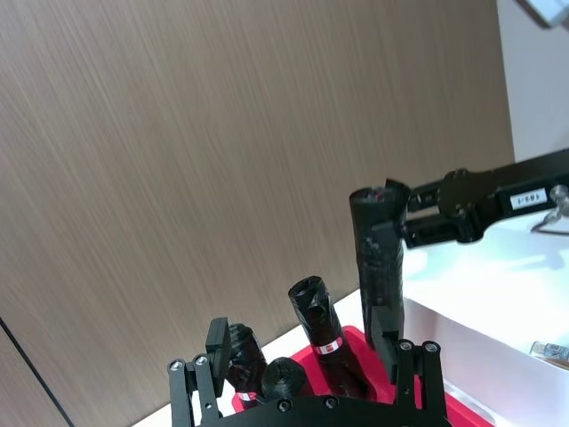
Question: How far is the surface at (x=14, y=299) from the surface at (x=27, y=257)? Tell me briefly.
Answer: Measured in 3D, the distance from the surface at (x=14, y=299) to the surface at (x=27, y=257) is 5.4 cm.

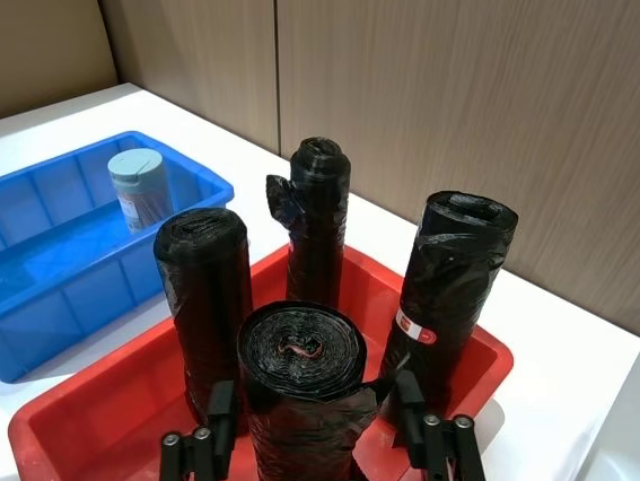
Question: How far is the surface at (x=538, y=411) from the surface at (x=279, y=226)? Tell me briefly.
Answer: Measured in 3D, the distance from the surface at (x=538, y=411) to the surface at (x=279, y=226) is 29.4 cm.

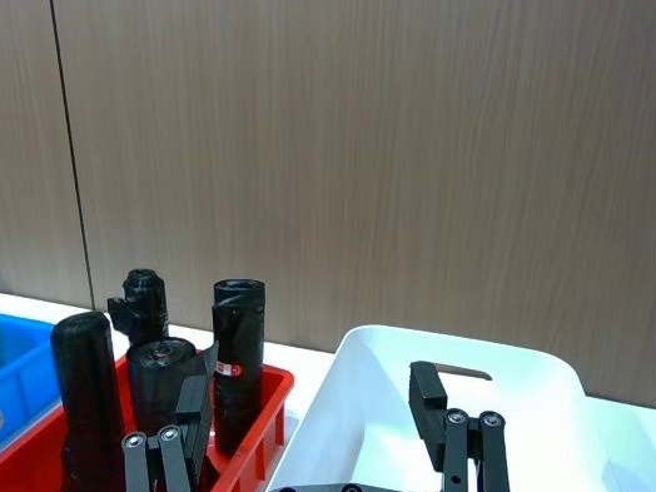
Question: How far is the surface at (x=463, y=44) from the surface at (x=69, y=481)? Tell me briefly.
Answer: Measured in 3D, the distance from the surface at (x=463, y=44) to the surface at (x=69, y=481) is 53.3 cm.

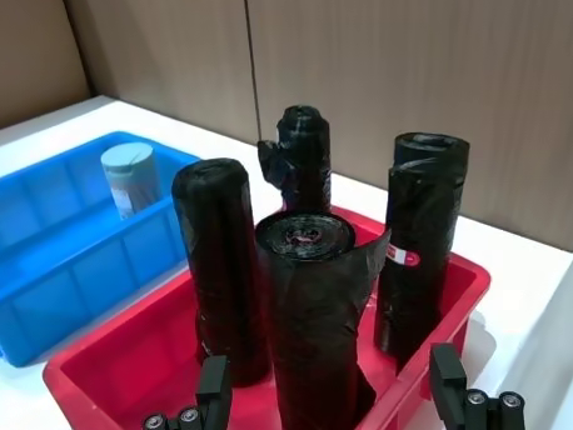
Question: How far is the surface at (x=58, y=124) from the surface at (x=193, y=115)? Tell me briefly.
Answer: Measured in 3D, the distance from the surface at (x=58, y=124) to the surface at (x=193, y=115) is 22.1 cm.

